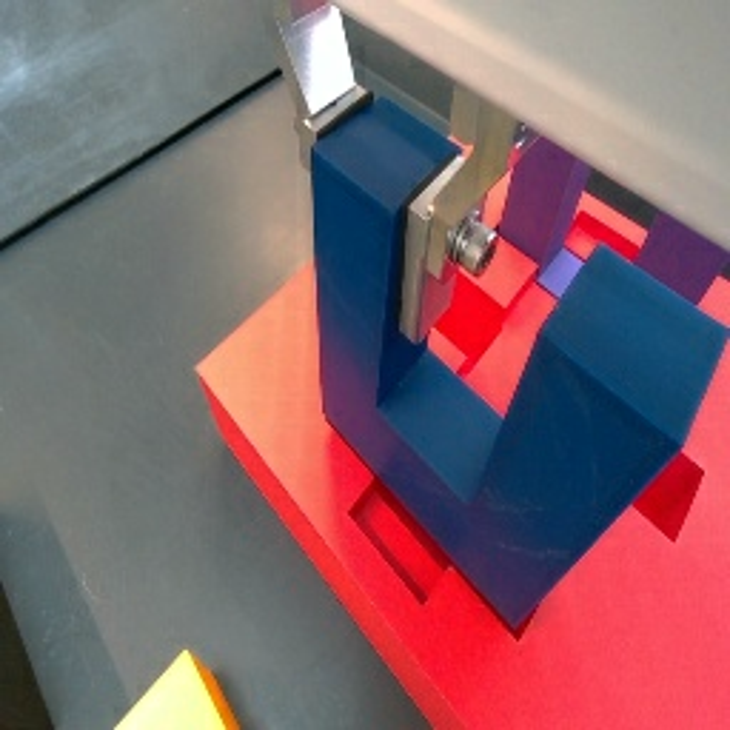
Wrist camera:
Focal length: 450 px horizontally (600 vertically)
viewer distance to the surface at x=109, y=523: 24.1 centimetres.
the surface at x=109, y=523 to the surface at x=49, y=591 straight line: 3.5 centimetres.
the surface at x=534, y=86 or the surface at x=346, y=637 farther away: The surface at x=346, y=637.
depth to the surface at x=49, y=591: 22.5 centimetres.
the surface at x=283, y=674 depth: 20.7 centimetres.
distance between the surface at x=346, y=637 and the surface at x=531, y=246: 18.5 centimetres.
camera-to-surface at x=531, y=246 distance: 25.0 centimetres.
